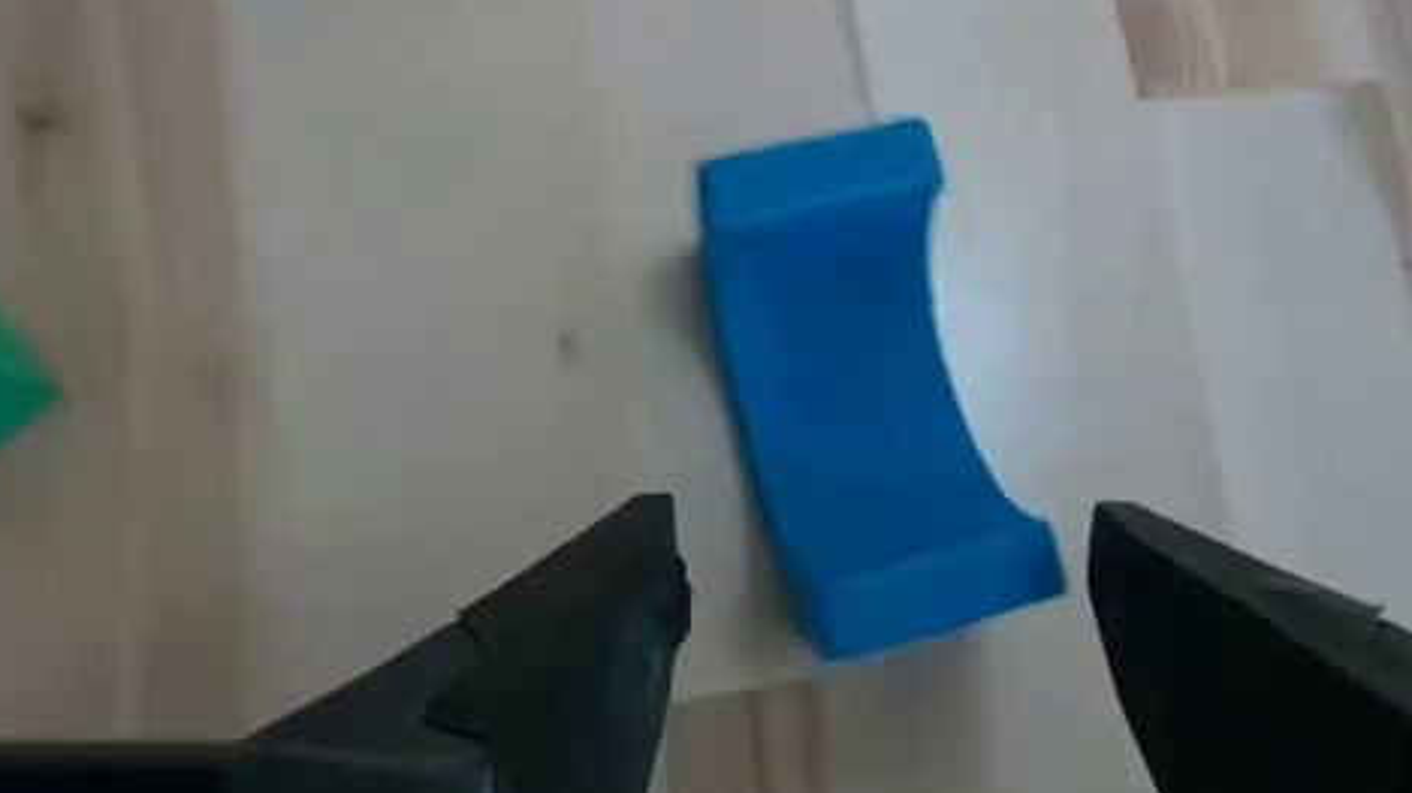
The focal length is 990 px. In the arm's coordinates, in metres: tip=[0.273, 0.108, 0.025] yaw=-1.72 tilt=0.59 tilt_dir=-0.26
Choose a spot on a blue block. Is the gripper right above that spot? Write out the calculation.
Blue block: pixel (912, 547)
Where the gripper would land: (890, 541)
Error right in the image ≈ 0.002 m
Error up in the image ≈ -0.001 m
Image right, in the arm's axes = (cos(yaw), sin(yaw)) = (cos(-1.72), sin(-1.72)) = (-0.149, -0.989)
Image up, in the arm's axes = (-sin(yaw), cos(yaw)) = (0.989, -0.149)
Move = error right × image right + error up × image up = 0.002 × (-0.149, -0.989) + (-0.001) × (0.989, -0.149) = (-0.001, -0.002) m
New position = tip + move = (0.273, 0.108) + (-0.001, -0.002) = (0.272, 0.106) m
Distance to move = √((-0.001)² + (-0.002)²) = 0.002 m
Lined up (within 0.02 m)? 0.002 < 0.02, so yes
